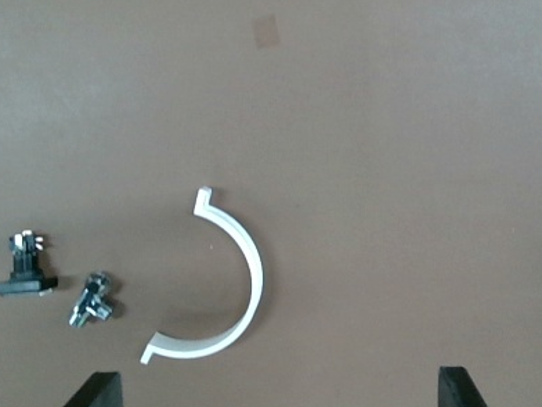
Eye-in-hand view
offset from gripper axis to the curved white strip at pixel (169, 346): left 14cm, then down 15cm
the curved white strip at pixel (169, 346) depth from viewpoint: 55cm
